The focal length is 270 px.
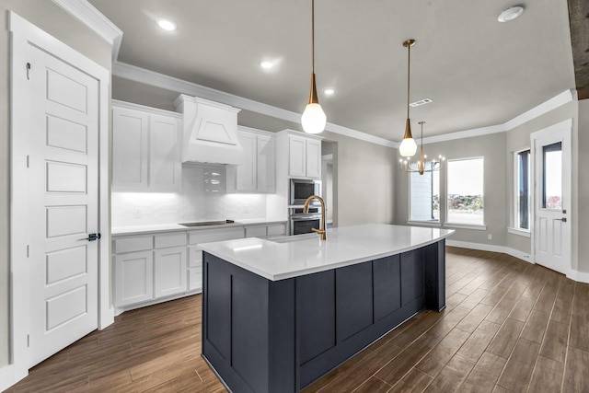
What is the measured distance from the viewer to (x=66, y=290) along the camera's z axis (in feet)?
7.38

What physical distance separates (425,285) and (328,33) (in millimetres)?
2882

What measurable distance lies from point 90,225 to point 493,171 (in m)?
7.32

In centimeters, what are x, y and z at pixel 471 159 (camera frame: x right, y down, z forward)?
(425, -88, 647)

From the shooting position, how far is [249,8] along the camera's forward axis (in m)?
2.34

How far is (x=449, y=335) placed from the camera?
8.11ft

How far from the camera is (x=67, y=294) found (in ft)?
7.40

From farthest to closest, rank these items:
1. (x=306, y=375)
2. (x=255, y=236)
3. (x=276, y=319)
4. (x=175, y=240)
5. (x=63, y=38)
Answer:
1. (x=255, y=236)
2. (x=175, y=240)
3. (x=63, y=38)
4. (x=306, y=375)
5. (x=276, y=319)

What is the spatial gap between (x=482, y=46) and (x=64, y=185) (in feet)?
13.8

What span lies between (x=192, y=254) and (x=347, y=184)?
154 inches

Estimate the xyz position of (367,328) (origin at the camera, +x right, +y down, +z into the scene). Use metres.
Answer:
(0.61, 1.10, 2.25)

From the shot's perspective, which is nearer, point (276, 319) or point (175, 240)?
point (276, 319)

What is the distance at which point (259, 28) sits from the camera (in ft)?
8.55

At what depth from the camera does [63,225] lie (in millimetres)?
2217

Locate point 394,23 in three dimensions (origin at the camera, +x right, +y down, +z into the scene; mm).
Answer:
(928, -1608, 2506)

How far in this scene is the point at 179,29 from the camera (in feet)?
8.54

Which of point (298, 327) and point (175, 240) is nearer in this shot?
point (298, 327)

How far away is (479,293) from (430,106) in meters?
3.08

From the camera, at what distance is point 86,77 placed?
2.40 m

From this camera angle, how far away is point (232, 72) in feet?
11.4

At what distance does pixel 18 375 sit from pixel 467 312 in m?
3.95

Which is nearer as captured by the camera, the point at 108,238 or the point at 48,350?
the point at 48,350

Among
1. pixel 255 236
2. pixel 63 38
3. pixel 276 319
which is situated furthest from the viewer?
pixel 255 236
